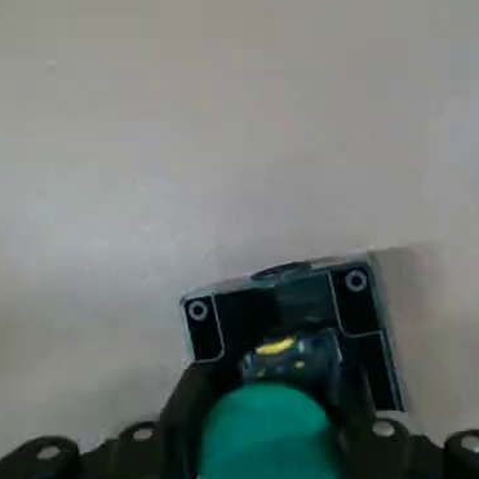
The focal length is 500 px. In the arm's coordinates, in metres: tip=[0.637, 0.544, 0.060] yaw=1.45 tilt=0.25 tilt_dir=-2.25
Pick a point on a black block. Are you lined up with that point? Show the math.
Black block: pixel (372, 347)
Spot straight below the gripper: (278, 381)
Offset right in the picture: about 0.027 m
Offset up in the picture: about 0.007 m
Picture right, in the arm's axes = (cos(yaw), sin(yaw)) = (cos(1.45), sin(1.45)) = (0.121, 0.993)
Picture up, in the arm's axes = (-sin(yaw), cos(yaw)) = (-0.993, 0.121)
Move = offset right * picture right + offset up * picture up = 0.027 * (0.121, 0.993) + 0.007 * (-0.993, 0.121) = (-0.004, 0.028) m
Goal = tip + move = (0.637, 0.544) + (-0.004, 0.028) = (0.633, 0.572) m
Length of the move = sqrt((-0.004)^2 + 0.028^2) = 0.028 m
Lined up (within 0.02 m)? 0.028 >= 0.02, so no
